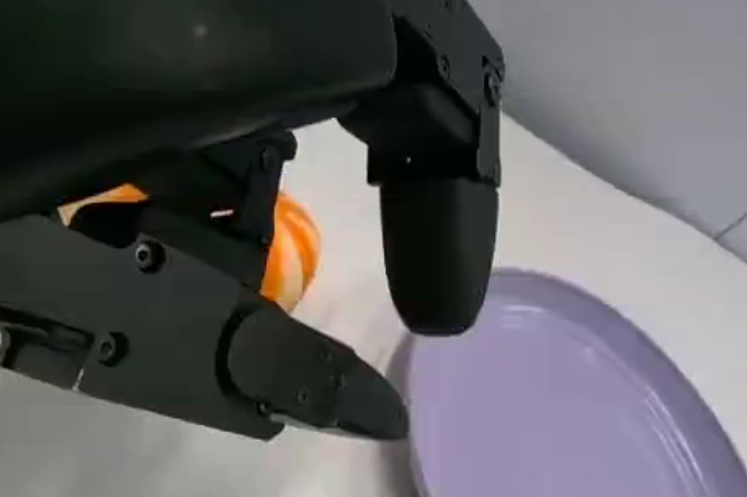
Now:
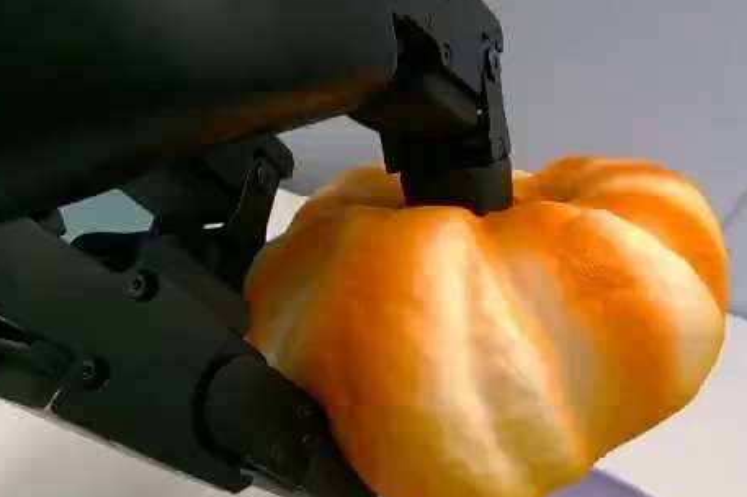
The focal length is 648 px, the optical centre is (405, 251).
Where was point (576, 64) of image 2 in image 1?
[707, 5]
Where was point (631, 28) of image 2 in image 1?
out of view
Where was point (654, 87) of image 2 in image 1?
out of view
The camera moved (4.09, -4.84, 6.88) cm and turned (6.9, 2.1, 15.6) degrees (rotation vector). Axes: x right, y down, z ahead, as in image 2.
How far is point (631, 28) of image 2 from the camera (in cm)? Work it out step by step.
In image 1: out of view, so can't triangulate
Depth by eye ≈ 39.7 cm
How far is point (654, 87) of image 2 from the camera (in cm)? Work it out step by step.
In image 1: out of view, so can't triangulate
Depth by eye ≈ 41.7 cm
